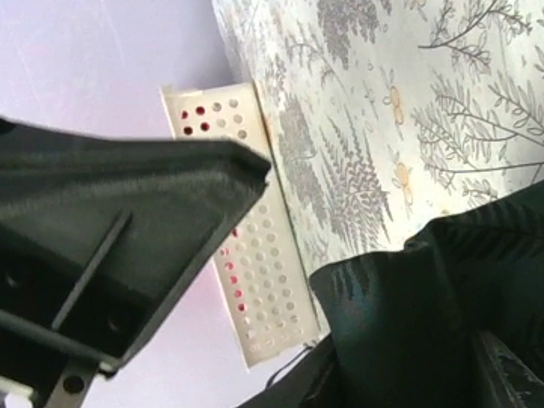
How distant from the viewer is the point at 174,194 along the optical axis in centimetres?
16.9

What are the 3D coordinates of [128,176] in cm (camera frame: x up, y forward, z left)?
(0.6, 17.1, 3.4)

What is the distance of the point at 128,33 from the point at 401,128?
605 millimetres

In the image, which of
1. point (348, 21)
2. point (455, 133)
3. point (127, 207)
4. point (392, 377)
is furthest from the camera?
point (348, 21)

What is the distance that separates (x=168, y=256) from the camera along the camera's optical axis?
7.37 inches

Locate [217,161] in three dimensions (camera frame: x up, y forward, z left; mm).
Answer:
(10, 164, 12)

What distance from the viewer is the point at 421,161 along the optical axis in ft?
0.88

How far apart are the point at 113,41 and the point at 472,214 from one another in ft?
2.41

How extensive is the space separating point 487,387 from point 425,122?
165mm

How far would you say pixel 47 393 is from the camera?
210 mm

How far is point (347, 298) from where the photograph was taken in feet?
0.40

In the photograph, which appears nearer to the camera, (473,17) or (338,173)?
(473,17)

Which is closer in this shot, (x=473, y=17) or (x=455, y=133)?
(x=473, y=17)

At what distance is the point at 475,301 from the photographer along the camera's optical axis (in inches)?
5.45

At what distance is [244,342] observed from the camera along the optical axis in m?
0.68

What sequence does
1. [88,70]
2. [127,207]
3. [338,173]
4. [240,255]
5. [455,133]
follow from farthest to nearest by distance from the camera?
[88,70] > [240,255] > [338,173] > [455,133] > [127,207]

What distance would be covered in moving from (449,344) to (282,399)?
4.1cm

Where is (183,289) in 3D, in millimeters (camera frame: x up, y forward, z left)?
(-24, 192, 24)

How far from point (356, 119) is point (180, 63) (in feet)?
1.72

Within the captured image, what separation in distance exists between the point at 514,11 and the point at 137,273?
0.417 feet

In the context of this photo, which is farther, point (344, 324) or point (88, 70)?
point (88, 70)

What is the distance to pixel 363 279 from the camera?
0.12m

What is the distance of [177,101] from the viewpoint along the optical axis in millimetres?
654
